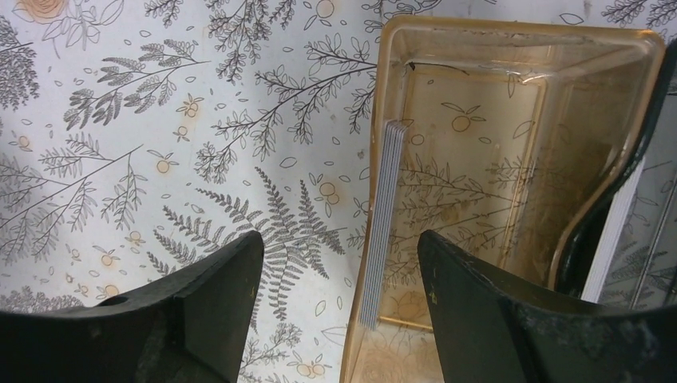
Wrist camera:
1. How much distance separates the camera from pixel x=187, y=201?
A. 32 centimeters
B. 22 centimeters
C. 10 centimeters
D. 15 centimeters
B
2. What is the true 3D distance from pixel x=445, y=63 to pixel x=294, y=224?
A. 12 centimeters
B. 6 centimeters
A
3. Checking: how far is pixel x=184, y=139 from my camera right now?
A. 14 centimeters
B. 21 centimeters
B
4. Checking: how far is pixel x=184, y=139 from pixel x=284, y=311?
A. 12 centimeters
B. 25 centimeters
C. 49 centimeters
D. 6 centimeters
A
5. how far apart pixel x=155, y=264 and pixel x=187, y=201
A. 1 centimeter
B. 3 centimeters
C. 6 centimeters
C
6. How far away does pixel x=445, y=63 sit from the point where this was shot?
A. 17 centimeters
B. 10 centimeters
C. 43 centimeters
D. 27 centimeters
A
7. Can you tell how far pixel x=284, y=311 is from the camera?
A. 22 centimeters
B. 11 centimeters
C. 45 centimeters
D. 94 centimeters
A
